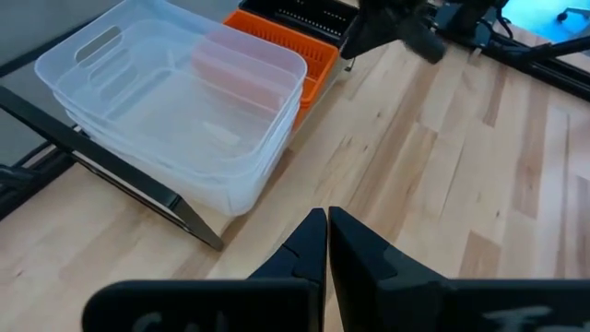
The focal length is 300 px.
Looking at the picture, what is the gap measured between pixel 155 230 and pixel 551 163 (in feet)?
2.08

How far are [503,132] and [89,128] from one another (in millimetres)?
623

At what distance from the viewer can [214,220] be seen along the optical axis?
14.39 inches

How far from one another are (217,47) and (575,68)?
30.70 inches

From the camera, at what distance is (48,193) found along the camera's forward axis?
353 millimetres

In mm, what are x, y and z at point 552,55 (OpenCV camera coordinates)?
(527, -235, 610)

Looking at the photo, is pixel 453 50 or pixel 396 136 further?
pixel 453 50

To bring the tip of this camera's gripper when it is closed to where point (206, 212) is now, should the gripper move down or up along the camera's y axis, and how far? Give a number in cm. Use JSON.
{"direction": "down", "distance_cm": 3.4}

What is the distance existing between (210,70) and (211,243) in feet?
0.67

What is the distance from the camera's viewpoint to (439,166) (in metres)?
0.47

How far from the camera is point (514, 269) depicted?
0.39m

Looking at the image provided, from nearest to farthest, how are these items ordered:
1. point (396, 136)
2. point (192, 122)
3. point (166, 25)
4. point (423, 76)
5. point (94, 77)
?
1. point (94, 77)
2. point (166, 25)
3. point (192, 122)
4. point (396, 136)
5. point (423, 76)

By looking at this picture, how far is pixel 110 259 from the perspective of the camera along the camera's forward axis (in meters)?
0.33

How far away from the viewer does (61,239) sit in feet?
1.08

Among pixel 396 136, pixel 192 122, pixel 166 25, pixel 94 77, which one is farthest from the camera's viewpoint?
pixel 396 136

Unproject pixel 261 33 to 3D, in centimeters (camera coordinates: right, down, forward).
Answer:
(-5.0, -18.8, 41.2)

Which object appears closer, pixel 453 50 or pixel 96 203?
pixel 96 203

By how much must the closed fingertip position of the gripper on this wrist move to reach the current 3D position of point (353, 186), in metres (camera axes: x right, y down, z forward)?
(0.069, 0.005, 0.316)

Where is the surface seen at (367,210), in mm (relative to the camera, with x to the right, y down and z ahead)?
(95, 56, 408)

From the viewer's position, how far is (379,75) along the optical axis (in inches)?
22.29

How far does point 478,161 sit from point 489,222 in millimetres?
109

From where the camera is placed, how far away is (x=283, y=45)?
1.355 feet

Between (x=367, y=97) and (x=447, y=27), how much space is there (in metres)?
0.31

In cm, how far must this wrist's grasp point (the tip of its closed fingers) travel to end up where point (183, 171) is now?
19.8

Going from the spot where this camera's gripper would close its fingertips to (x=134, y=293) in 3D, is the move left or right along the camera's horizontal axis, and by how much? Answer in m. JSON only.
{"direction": "left", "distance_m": 0.030}

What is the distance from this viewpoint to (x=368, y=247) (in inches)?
2.88
